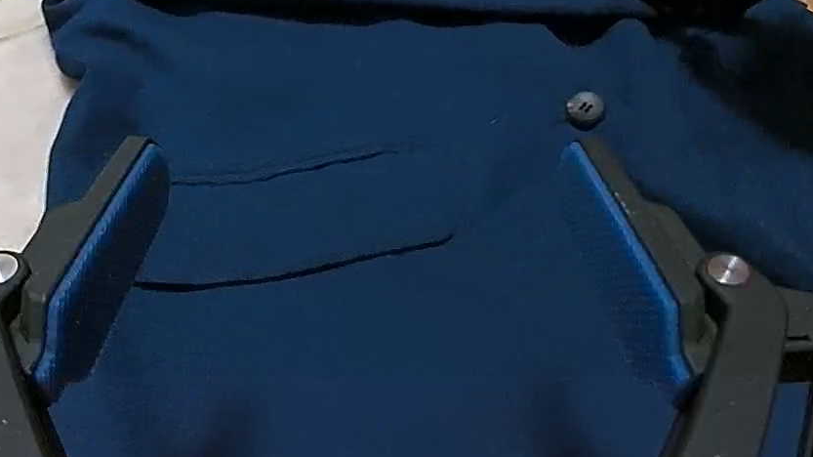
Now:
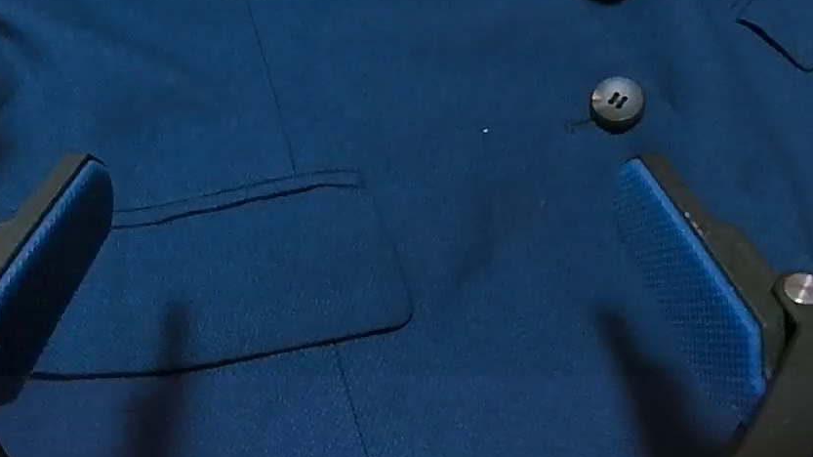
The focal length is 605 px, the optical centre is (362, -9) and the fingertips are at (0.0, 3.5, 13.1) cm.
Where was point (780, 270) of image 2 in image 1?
[710, 251]
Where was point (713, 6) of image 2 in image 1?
[665, 49]
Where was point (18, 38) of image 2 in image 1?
[142, 48]
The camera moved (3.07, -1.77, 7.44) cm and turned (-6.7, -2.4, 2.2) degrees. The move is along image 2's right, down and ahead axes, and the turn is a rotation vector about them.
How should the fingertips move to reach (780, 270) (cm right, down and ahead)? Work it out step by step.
In image 1: (710, 251)
Lens distortion: too large to triangulate
Depth by eye ≈ 11.9 cm
Right of the camera ≈ 11.1 cm
Down from the camera ≈ 7.4 cm
From the fingertips = (right, down, depth) − fingertips = (11.1, 7.4, 11.9) − (0.0, 3.5, 13.1) = (11.1, 3.9, -1.2) cm
Would the fingertips close on that exact spot? no
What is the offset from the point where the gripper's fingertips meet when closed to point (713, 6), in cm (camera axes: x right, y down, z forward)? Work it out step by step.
In image 1: (665, 49)
Lens distortion: too large to triangulate
Depth by eye ≈ 22.1 cm
Right of the camera ≈ 14.6 cm
Down from the camera ≈ 0.6 cm
From the fingertips = (right, down, depth) − fingertips = (14.6, 0.6, 22.1) − (0.0, 3.5, 13.1) = (14.6, -2.9, 9.0) cm
Would the fingertips close on that exact spot? no
